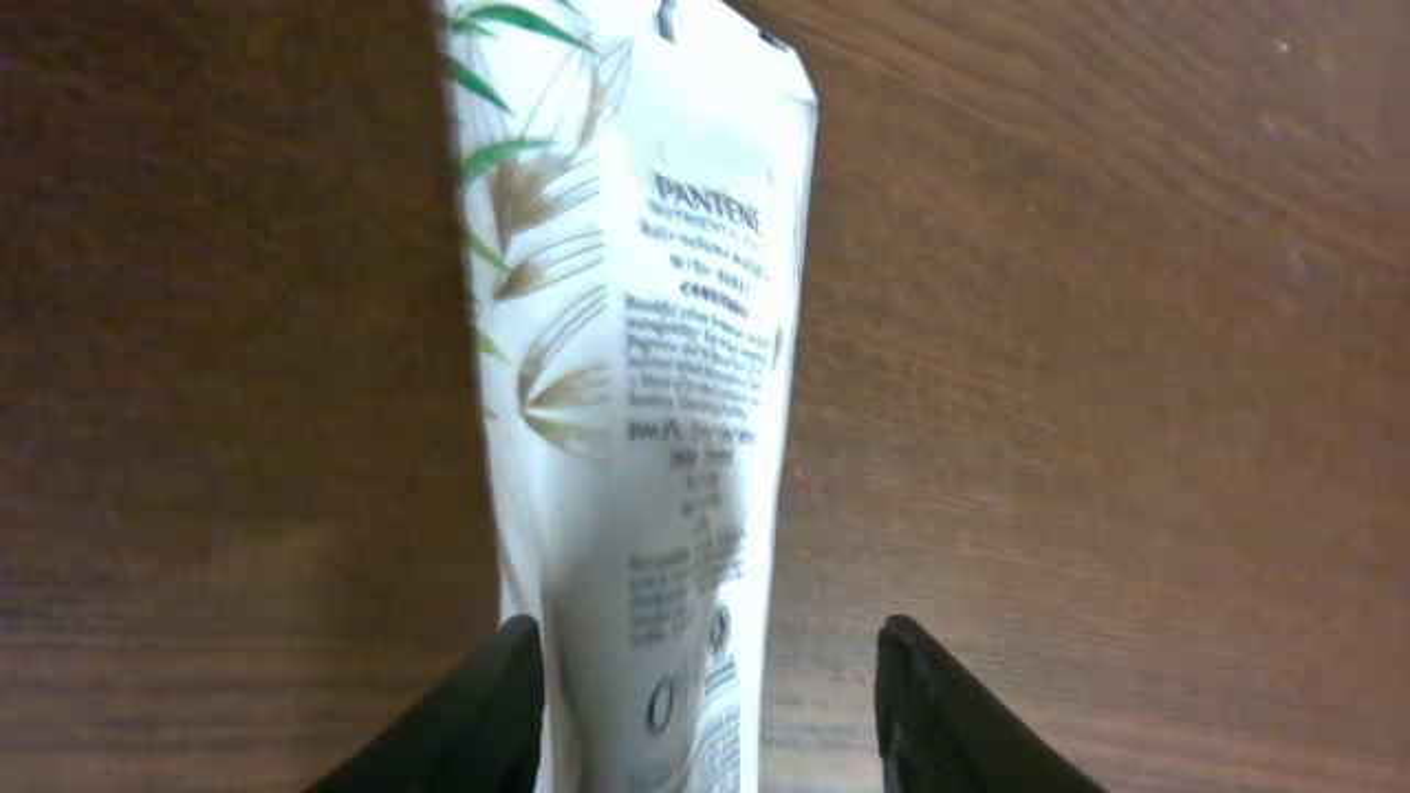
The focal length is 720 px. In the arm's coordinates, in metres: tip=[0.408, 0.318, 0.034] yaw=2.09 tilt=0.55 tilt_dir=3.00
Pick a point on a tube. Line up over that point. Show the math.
Tube: at (633, 106)
Going straight down, the gripper lands at: (670, 629)
Gap right in the picture ≈ -0.003 m
Gap up in the picture ≈ 0.082 m
Picture right, in the arm's axes = (cos(yaw), sin(yaw)) = (cos(2.09), sin(2.09)) = (-0.496, 0.868)
Picture up, in the arm's axes = (-sin(yaw), cos(yaw)) = (-0.868, -0.496)
Move = gap right × picture right + gap up × picture up = -0.003 × (-0.496, 0.868) + 0.082 × (-0.868, -0.496) = (-0.070, -0.043) m
Goal = tip + move = (0.408, 0.318) + (-0.070, -0.043) = (0.338, 0.275) m
Distance to move = √((-0.070)² + (-0.043)²) = 0.082 m
Already lined up (within 0.02 m)? 0.082 ≥ 0.02, so no
